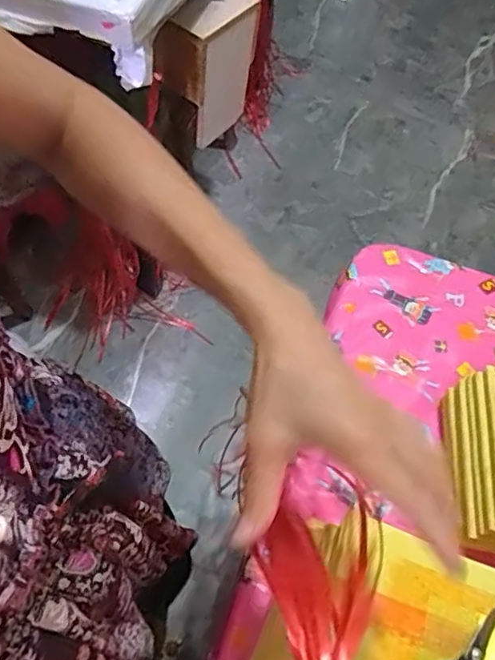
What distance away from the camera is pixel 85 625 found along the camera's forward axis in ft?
1.347

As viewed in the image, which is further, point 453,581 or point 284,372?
point 453,581

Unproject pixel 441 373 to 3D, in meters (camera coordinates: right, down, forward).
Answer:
(0.221, 0.046, 0.684)

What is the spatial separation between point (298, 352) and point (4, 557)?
17.7 centimetres

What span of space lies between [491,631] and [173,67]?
112.9 cm

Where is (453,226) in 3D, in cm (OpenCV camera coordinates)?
(60.7, -31.4, 174.2)

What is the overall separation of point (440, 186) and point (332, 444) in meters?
1.657

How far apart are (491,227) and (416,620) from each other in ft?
4.847

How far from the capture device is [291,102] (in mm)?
1935

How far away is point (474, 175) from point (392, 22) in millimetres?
768

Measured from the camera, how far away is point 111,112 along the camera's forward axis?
379mm

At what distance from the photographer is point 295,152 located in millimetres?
1901

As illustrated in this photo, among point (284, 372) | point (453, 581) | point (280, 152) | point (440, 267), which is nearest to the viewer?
point (284, 372)

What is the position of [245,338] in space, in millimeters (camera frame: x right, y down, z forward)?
(-5, 13, 1485)

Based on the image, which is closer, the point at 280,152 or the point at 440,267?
the point at 440,267

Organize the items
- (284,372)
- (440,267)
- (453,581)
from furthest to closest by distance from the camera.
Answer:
(440,267), (453,581), (284,372)

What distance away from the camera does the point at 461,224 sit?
5.695 ft

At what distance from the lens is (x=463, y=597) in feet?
1.555

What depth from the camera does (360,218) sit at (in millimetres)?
1717

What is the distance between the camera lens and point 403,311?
0.719 meters

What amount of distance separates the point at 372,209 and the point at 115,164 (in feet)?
4.628
